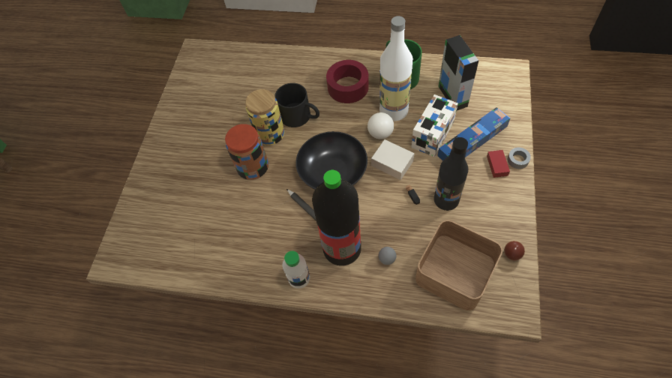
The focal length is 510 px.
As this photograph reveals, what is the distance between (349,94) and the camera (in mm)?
1350

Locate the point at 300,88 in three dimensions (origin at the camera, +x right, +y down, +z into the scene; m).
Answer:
(-0.093, -0.260, 1.332)

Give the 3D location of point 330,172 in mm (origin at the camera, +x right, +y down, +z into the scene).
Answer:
(-10, -30, 909)

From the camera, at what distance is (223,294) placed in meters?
1.14

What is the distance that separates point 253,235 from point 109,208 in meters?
1.03

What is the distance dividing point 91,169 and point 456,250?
1578 mm

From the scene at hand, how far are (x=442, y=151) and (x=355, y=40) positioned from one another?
125.5 centimetres

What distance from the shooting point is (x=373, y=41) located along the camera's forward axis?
91.66 inches

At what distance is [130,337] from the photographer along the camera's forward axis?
5.637 feet

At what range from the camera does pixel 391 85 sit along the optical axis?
4.019 ft

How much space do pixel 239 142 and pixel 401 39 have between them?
1.417 ft

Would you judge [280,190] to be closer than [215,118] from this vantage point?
Yes

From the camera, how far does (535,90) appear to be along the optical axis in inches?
83.69

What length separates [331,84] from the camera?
135.8 cm

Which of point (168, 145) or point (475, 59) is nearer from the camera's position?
point (475, 59)

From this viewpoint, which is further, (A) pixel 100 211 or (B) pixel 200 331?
(A) pixel 100 211

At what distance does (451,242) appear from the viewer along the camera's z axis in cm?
115.7

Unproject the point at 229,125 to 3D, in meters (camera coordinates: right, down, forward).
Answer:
(-0.286, -0.170, 1.372)

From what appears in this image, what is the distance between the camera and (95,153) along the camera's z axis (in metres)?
2.12

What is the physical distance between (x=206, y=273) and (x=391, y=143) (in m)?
0.54

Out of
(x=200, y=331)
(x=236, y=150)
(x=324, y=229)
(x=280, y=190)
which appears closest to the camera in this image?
(x=324, y=229)

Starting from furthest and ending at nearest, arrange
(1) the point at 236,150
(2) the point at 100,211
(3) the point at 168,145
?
1. (2) the point at 100,211
2. (3) the point at 168,145
3. (1) the point at 236,150

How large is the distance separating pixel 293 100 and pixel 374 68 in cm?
25.1
